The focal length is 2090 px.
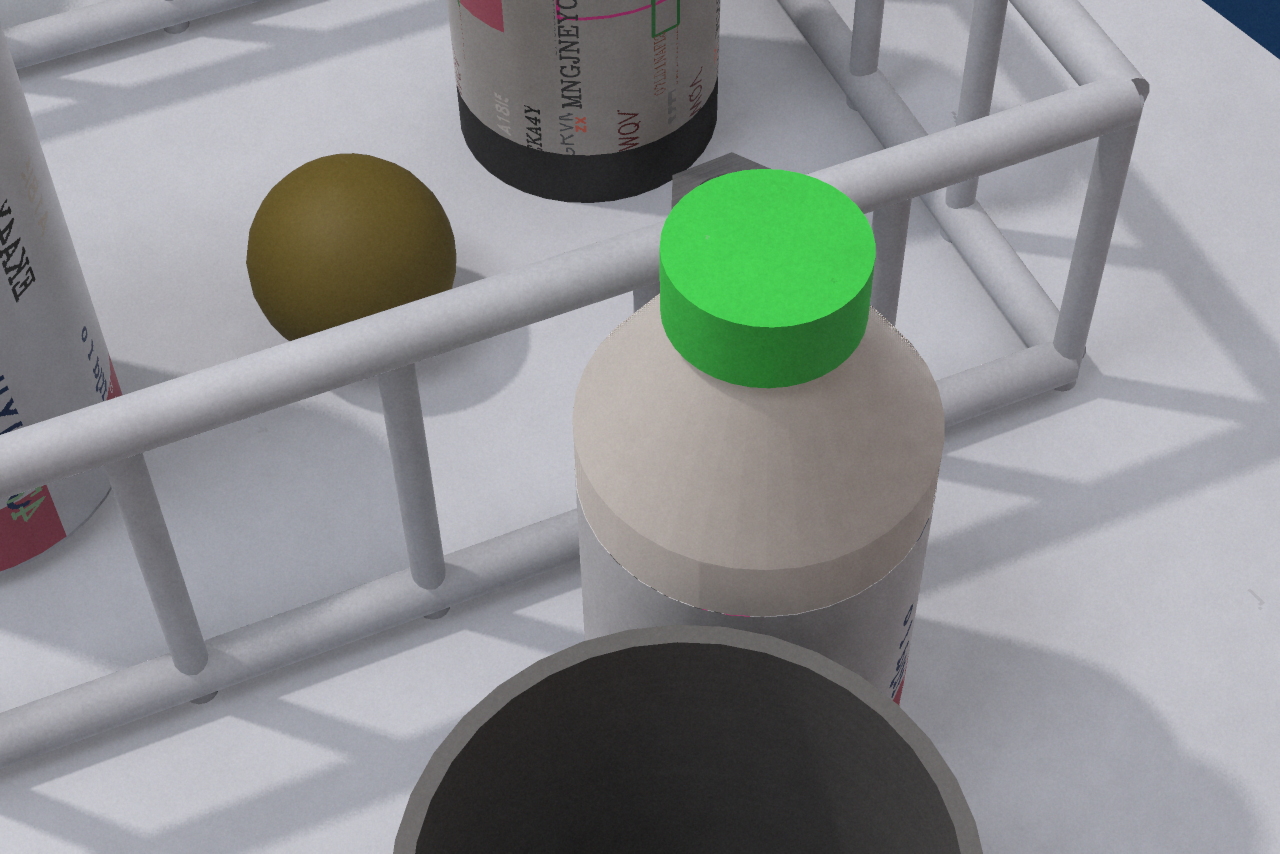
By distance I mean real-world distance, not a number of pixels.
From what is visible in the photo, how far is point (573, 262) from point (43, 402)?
10.7cm

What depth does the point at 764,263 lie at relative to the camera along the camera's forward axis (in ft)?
0.947

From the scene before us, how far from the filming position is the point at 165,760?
38.3 centimetres

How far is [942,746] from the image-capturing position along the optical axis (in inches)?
15.09

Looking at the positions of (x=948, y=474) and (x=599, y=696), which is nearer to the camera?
(x=599, y=696)

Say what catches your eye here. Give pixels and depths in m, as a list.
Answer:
- bottle [760, 436]: 0.296 m

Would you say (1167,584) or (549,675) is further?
(1167,584)

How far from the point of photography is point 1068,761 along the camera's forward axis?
0.381 meters

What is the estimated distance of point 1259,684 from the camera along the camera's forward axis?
391mm

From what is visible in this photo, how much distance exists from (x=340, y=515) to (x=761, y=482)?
14.2 centimetres

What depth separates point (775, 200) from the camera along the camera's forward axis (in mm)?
296

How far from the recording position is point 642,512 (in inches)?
12.06

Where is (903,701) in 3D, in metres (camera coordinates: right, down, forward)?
(0.049, 0.051, 0.389)

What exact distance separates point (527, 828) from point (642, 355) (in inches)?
3.11

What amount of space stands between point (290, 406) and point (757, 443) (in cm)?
16.4

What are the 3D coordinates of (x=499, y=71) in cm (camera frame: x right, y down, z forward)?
(-3.0, -7.6, 44.6)

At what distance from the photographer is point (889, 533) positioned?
30.8 centimetres

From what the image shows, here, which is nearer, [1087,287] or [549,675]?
[549,675]
